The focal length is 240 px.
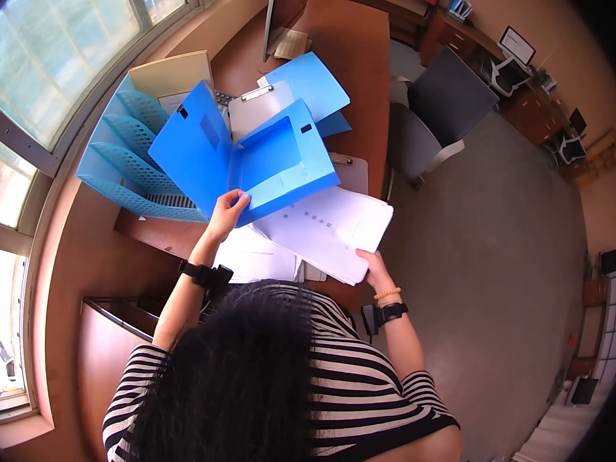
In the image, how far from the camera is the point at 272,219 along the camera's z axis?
0.605 meters

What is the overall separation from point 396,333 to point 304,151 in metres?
0.414

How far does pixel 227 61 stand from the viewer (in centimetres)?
94.6

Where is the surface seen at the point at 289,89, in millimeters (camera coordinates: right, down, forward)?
(-51, -465, 674)

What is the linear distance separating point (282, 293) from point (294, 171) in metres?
0.224

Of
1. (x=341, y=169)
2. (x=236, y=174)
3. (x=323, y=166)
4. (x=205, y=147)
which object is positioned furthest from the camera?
(x=341, y=169)

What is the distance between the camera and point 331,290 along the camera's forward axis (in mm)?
641

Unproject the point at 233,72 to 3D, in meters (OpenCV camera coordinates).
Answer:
(-0.407, -0.912, 1.085)

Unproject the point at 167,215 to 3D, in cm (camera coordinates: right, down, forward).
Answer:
(-40.5, -4.4, 59.5)

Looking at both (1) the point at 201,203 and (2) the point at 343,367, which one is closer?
(2) the point at 343,367

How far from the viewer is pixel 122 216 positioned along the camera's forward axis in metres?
0.606

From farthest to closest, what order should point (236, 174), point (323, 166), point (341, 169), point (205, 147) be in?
point (341, 169) > point (236, 174) > point (205, 147) > point (323, 166)

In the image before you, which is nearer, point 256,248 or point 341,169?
point 256,248

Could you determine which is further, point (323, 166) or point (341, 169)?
point (341, 169)

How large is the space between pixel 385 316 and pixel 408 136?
4.269 ft

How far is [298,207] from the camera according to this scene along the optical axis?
2.004 ft

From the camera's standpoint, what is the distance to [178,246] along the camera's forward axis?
617 mm

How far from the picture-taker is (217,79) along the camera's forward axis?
3.264 feet

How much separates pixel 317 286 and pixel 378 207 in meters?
0.263

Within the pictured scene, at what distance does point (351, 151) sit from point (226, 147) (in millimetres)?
396

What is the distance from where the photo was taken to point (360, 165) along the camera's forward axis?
726 millimetres

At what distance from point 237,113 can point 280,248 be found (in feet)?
1.583

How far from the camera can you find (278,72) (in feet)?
2.297
